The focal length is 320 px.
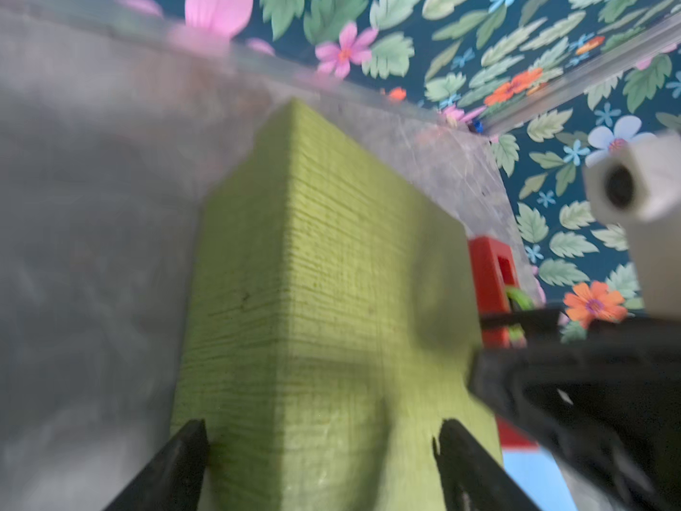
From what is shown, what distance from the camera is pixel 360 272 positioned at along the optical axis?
0.109 m

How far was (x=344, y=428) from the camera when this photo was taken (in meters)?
0.088

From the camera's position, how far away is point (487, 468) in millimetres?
73

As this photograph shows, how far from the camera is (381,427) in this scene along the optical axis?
9.7cm

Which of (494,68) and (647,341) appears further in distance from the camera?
(494,68)

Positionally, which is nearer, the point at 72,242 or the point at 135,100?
the point at 72,242

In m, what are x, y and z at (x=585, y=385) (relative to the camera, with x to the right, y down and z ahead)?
(0.086, 0.043, 0.116)

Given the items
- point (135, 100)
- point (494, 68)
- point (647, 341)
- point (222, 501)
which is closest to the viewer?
point (222, 501)

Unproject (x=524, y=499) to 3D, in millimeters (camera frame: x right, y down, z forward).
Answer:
(37, 45, 65)

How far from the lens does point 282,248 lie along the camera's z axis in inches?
3.55

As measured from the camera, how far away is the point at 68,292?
11.0 centimetres

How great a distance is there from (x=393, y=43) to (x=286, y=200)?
27.5 cm

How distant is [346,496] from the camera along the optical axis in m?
0.082

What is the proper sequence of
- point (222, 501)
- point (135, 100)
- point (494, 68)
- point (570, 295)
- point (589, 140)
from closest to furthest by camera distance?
1. point (222, 501)
2. point (135, 100)
3. point (494, 68)
4. point (589, 140)
5. point (570, 295)

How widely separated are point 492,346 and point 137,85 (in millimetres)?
186

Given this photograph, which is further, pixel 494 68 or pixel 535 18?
pixel 494 68

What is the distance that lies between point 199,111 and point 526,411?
19.3 cm

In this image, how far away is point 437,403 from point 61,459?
12.9 centimetres

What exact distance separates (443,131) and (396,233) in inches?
14.38

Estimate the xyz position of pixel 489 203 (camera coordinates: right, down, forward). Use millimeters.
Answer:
(236, -77, 522)

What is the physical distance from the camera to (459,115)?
56.1cm

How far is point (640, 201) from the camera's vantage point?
144mm
